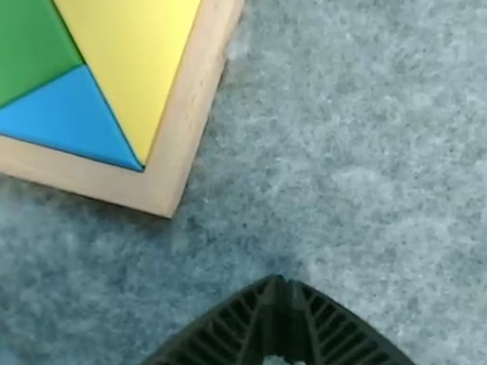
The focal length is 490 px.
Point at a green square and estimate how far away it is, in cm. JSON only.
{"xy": [12, 42], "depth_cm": 13.2}
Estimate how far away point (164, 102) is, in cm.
13.1
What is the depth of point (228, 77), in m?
0.14
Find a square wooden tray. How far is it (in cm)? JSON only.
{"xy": [154, 190], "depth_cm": 12.8}
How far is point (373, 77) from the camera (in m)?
0.14
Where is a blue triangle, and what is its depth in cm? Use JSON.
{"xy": [66, 114], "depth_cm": 12.9}
